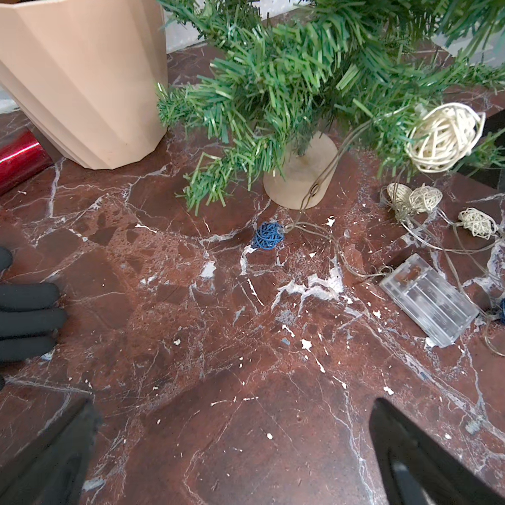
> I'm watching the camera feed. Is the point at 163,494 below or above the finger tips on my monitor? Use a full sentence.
The point at 163,494 appears below the finger tips in the camera image.
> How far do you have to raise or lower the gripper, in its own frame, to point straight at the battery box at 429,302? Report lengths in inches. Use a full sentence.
The up/down move of the end effector in its own frame that lines it up with the battery box at 429,302 is 3.2 in down.
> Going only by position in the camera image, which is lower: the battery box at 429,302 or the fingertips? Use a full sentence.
In the camera image, the fingertips appear lower than the battery box at 429,302.
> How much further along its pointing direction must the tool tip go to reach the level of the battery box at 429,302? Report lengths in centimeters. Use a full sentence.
Projected onto the approach axis, the distance from the fingertips to the battery box at 429,302 comes to 16.8 cm.
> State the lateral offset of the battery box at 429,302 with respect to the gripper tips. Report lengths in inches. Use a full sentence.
I need to move sideways to line up with the battery box at 429,302, and the move is 7.7 in to the right.
